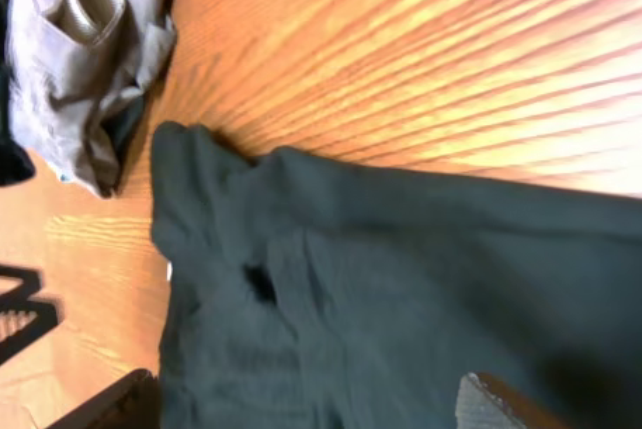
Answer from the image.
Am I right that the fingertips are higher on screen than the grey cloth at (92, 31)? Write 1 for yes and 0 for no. 0
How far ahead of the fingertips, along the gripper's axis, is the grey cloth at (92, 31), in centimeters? 31.4
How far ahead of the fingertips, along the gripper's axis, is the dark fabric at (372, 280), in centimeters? 10.3
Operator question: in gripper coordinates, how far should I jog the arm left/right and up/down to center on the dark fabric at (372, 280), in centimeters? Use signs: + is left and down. [-2.8, 3.5]
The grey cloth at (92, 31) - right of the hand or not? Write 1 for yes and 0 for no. 0
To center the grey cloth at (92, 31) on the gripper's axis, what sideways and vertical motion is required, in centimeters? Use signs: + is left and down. [17.2, -6.3]
